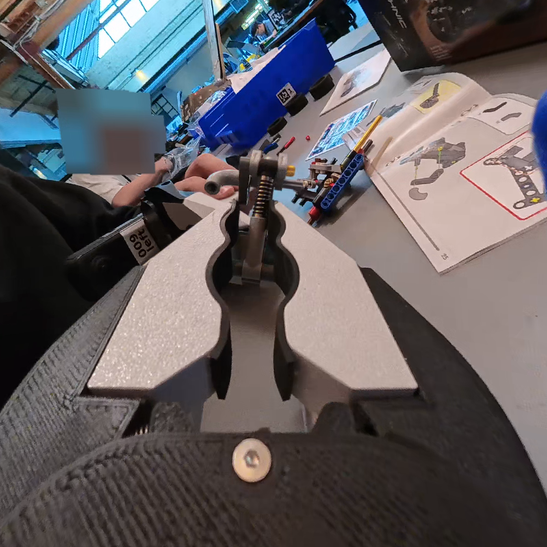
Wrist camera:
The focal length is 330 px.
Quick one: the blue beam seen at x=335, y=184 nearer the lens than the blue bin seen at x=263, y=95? Yep
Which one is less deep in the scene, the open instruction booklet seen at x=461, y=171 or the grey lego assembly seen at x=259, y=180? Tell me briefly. The grey lego assembly, I think.
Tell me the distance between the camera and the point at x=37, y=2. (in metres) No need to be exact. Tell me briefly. Approximately 3.63 metres.
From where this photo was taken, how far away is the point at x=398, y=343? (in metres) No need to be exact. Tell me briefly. 0.08 metres, roughly.
